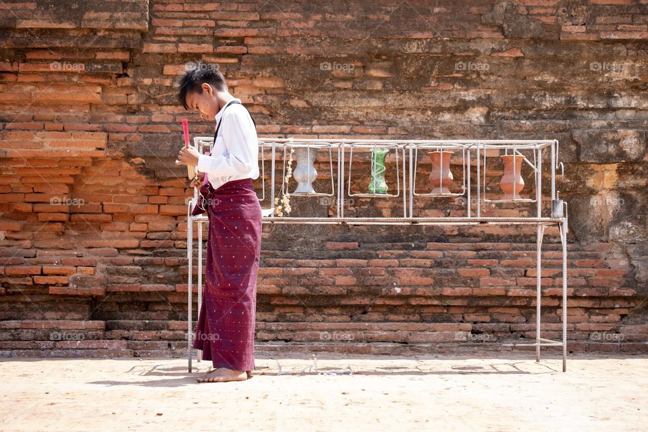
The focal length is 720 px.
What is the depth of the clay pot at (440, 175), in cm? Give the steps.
Edge pixels: (440, 151), (440, 194)
Actual size ≈ 29.8 cm
Apparent size = 194 − 151 = 43 px
Depth = focal length × actual size ÷ apparent size = 720 × 29.8 ÷ 43 = 499.0 cm
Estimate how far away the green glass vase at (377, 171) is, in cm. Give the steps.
Edge pixels: (379, 148), (378, 193)
Actual size ≈ 31.1 cm
Apparent size = √((379 − 378)² + (193 − 148)²) = 45 px
Depth = focal length × actual size ÷ apparent size = 720 × 31.1 ÷ 45 = 497.6 cm
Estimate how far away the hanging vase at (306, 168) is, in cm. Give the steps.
Edge pixels: (304, 147), (304, 194)
Actual size ≈ 31.9 cm
Apparent size = 194 − 147 = 47 px
Depth = focal length × actual size ÷ apparent size = 720 × 31.9 ÷ 47 = 488.7 cm
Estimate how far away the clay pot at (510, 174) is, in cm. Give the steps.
Edge pixels: (511, 154), (511, 198)
Actual size ≈ 30.3 cm
Apparent size = 198 − 154 = 44 px
Depth = focal length × actual size ÷ apparent size = 720 × 30.3 ÷ 44 = 495.8 cm
